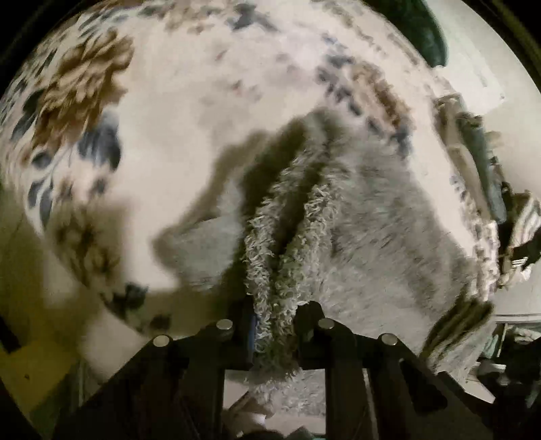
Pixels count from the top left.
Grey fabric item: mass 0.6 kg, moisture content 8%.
What's the range from the camera to the floral bedspread at (169, 85)? Round it.
13 centimeters
Point (418, 264) from point (410, 328), distance? Round it.
8 centimeters
What distance separates the point at (355, 217) from the camera? Round it.
15 centimeters
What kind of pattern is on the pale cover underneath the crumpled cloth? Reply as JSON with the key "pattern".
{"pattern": "floral"}
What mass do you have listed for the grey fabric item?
The grey fabric item is listed with a mass of 0.6 kg.
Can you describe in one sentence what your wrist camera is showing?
A crumpled grey piece of fabric is lying on a pale floral-patterned cover, with dark gripper fingers reaching in from the bottom of the view.
Tell me if point (306, 194) is nearer to the camera than 20 centimeters.
yes
